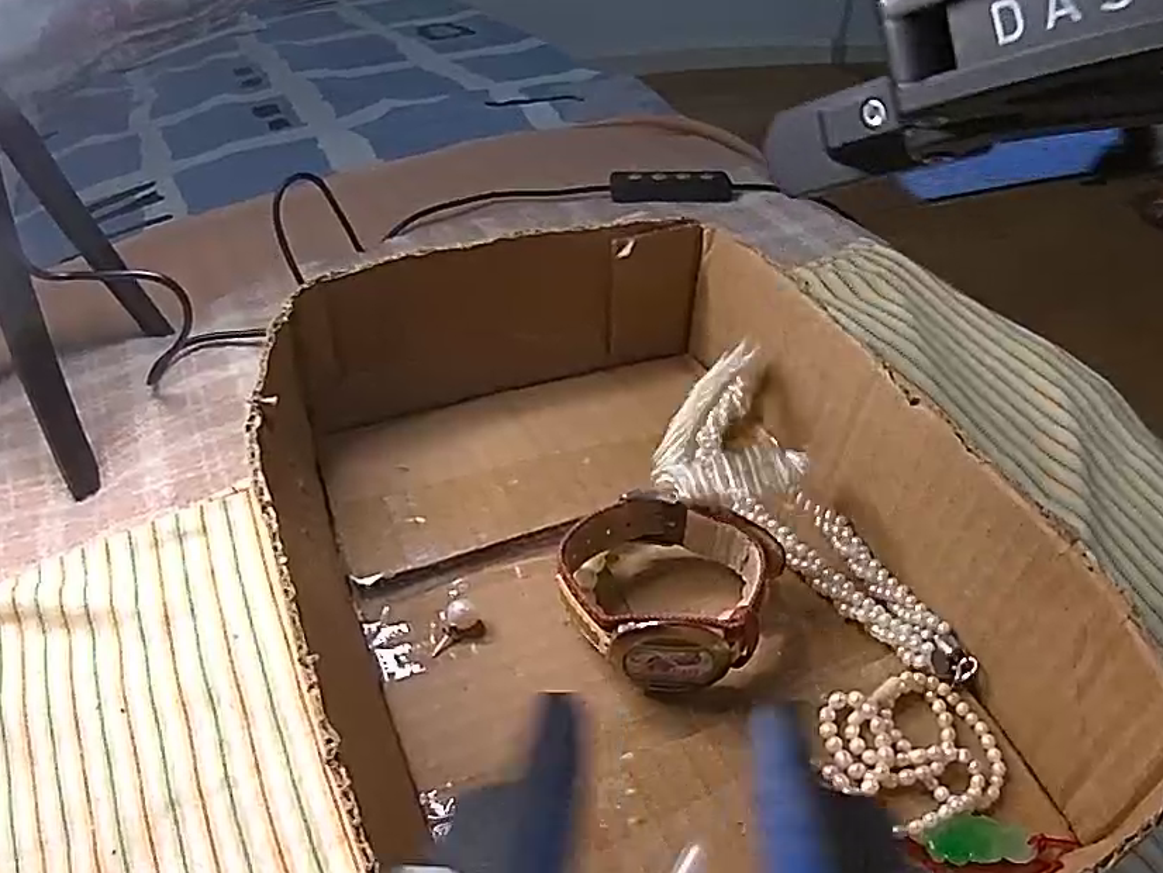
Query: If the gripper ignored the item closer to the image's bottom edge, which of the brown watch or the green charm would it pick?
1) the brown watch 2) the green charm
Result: 1
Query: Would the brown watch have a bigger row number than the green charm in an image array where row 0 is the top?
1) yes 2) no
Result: 2
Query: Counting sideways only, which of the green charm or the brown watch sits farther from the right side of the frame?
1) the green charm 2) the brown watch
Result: 2
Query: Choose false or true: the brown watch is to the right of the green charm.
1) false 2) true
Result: 1
